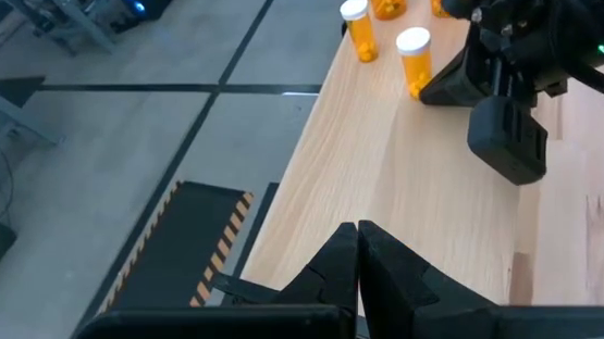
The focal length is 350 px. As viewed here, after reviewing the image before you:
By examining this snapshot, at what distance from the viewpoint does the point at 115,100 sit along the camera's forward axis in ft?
8.52

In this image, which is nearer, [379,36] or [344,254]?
[344,254]

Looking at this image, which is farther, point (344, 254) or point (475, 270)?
point (475, 270)

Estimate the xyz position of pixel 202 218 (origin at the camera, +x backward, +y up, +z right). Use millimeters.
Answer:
(-1668, -232, -460)

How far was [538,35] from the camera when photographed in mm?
198

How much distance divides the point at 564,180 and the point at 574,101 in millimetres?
117

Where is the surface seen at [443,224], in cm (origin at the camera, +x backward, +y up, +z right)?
(-25.1, -4.0, 10.3)

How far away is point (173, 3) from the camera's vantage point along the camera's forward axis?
3125 mm

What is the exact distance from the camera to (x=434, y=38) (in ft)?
1.18

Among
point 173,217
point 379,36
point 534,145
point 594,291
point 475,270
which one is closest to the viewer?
point 534,145

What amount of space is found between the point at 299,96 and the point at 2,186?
2219 millimetres

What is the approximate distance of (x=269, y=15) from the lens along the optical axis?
2.45m

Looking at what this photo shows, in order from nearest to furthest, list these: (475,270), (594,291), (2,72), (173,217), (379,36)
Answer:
(475,270), (594,291), (379,36), (173,217), (2,72)

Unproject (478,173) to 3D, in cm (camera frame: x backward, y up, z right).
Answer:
(-26.2, -0.3, 13.5)

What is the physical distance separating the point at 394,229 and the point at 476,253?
5.9 cm

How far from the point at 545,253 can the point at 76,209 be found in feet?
7.70

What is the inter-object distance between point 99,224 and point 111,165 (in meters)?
0.41

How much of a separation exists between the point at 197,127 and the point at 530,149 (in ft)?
6.62

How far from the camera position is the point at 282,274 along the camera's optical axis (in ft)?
0.91

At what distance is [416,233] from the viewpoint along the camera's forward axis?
0.26 meters

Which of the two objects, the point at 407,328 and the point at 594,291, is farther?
the point at 594,291

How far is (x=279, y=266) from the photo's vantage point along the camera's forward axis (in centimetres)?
28.3

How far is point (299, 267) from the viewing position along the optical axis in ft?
0.90
